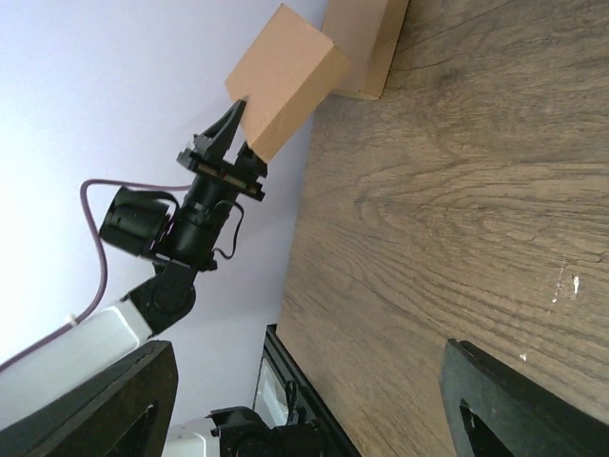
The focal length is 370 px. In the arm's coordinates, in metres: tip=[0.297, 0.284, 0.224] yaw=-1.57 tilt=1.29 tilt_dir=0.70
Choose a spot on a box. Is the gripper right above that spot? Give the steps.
Box: at (292, 66)
Spot straight below the gripper: right of the picture
Gap right in the picture ~ -0.188 m
Gap up in the picture ~ 0.304 m
Picture right, in the arm's axes = (cos(yaw), sin(yaw)) = (cos(-1.57), sin(-1.57)) = (0.001, -1.000)
Picture up, in the arm's axes = (-sin(yaw), cos(yaw)) = (1.000, 0.001)
Move = gap right * picture right + gap up * picture up = -0.188 * (0.001, -1.000) + 0.304 * (1.000, 0.001) = (0.304, 0.188) m
New position = tip + move = (0.297, 0.284) + (0.304, 0.188) = (0.601, 0.472) m
Distance to move = sqrt(0.304**2 + 0.188**2) = 0.357 m
Lined up (within 0.02 m)? 0.357 >= 0.02, so no
